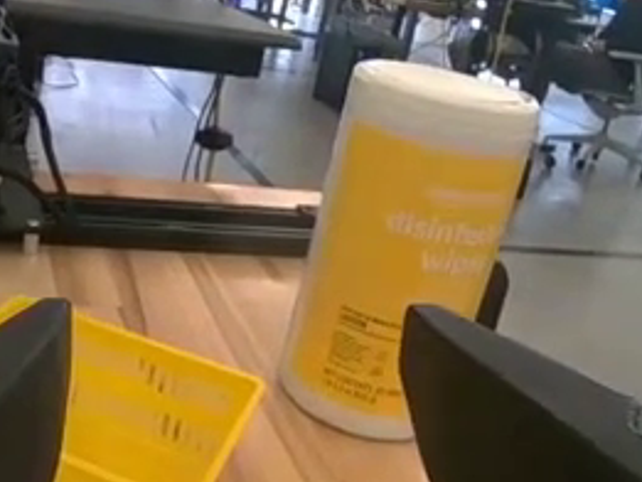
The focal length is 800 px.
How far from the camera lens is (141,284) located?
0.63 m

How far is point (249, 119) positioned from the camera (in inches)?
165.57

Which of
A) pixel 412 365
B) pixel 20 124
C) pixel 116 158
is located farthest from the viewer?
pixel 116 158

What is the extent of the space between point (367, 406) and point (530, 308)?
2.71 meters

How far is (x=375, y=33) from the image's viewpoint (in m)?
4.73

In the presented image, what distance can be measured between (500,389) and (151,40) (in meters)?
0.97

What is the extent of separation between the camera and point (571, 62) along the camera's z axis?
470.1 centimetres

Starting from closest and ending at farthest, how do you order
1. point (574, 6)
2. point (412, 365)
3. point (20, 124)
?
1. point (412, 365)
2. point (20, 124)
3. point (574, 6)

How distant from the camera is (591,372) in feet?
8.97

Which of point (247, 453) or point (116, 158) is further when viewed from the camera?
point (116, 158)

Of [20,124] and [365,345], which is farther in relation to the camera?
[20,124]

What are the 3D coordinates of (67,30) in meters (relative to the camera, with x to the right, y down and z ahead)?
(-0.314, -0.262, 0.946)

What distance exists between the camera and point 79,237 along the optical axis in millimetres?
661

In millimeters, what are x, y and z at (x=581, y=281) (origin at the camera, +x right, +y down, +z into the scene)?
(1036, 158, 3490)

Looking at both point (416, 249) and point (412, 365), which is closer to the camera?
point (412, 365)

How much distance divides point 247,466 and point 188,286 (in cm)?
22.1

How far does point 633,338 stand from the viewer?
120.62 inches

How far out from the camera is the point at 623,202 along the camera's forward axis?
4.84m

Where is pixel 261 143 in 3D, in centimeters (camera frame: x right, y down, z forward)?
(-29.3, -46.9, 384.8)

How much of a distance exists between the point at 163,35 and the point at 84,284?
1.609 ft

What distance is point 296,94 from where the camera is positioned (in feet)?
16.45

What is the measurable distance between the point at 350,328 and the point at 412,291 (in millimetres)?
43

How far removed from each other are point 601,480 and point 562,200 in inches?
186.20
